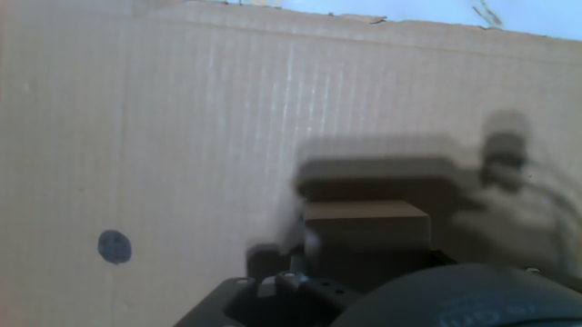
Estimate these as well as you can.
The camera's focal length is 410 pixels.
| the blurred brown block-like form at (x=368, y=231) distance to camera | 176 mm. |
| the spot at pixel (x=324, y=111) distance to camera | 252 mm. |
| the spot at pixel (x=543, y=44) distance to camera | 247 mm. |
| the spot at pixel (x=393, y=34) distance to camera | 248 mm. |
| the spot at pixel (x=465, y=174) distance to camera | 255 mm. |
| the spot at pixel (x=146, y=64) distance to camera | 251 mm. |
